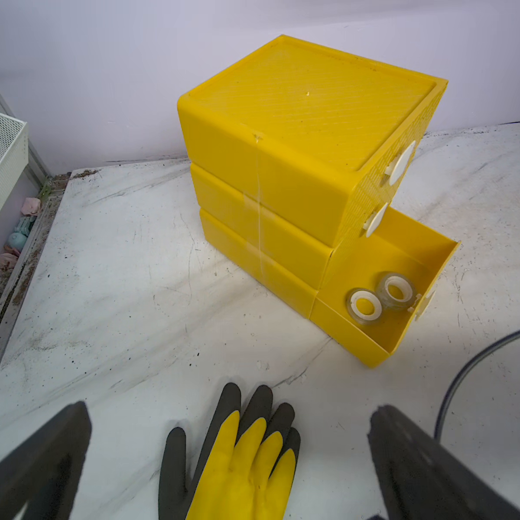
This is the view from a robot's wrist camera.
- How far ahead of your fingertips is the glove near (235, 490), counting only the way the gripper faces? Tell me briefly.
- 93 millimeters in the pointing direction.
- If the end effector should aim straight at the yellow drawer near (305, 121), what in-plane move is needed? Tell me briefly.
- Adjust 67 millimeters to the right and 69 millimeters up.
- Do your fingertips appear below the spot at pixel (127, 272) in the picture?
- Yes.
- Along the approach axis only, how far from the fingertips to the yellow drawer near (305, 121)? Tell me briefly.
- Approx. 230 millimeters.
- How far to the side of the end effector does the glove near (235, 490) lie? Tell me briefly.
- Something like 3 millimeters to the right.
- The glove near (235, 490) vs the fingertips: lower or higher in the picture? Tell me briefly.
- In the picture, the glove near (235, 490) appears lower than the fingertips.
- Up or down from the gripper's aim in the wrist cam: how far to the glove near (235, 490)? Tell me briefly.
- Should be 226 millimeters down.
